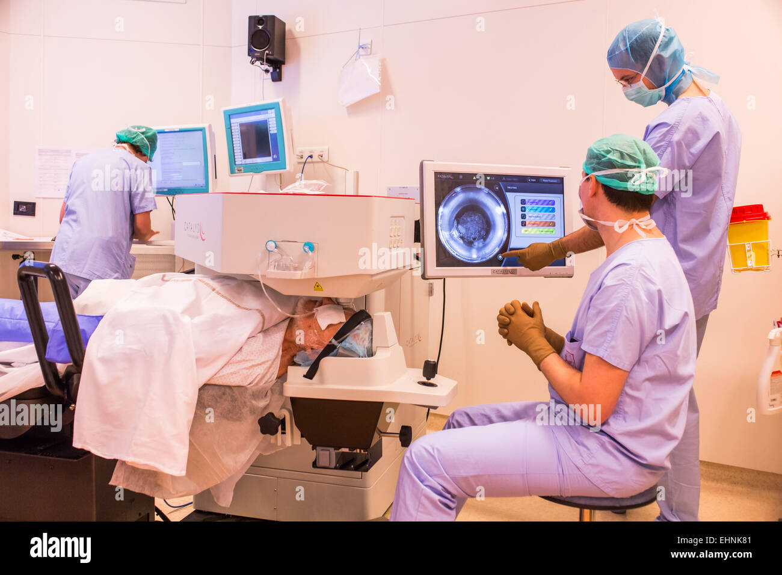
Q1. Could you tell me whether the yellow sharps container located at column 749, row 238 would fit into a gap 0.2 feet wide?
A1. No

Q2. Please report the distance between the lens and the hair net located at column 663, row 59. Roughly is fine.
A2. 8 feet

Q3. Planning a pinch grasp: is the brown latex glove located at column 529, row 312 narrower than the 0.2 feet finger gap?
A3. No

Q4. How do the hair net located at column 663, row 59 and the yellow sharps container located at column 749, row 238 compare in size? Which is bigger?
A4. The hair net

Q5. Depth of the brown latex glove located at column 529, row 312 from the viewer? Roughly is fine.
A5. 7 feet

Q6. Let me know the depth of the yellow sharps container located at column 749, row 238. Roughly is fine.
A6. 8 feet

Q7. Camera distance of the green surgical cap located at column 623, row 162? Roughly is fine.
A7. 7 feet

